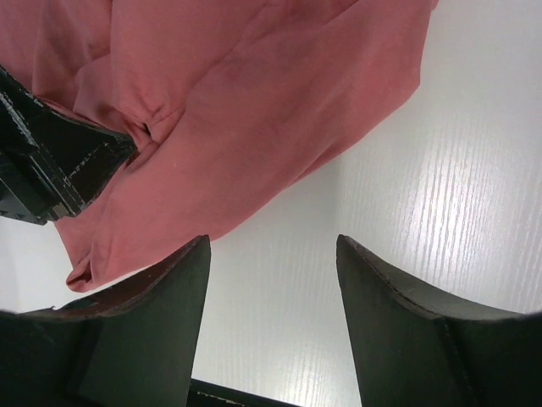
The gripper's remaining advance to be level with the red cloth located at (254, 110) is five inches.
Aligning the TCP with the red cloth located at (254, 110) requires a shift to the left.
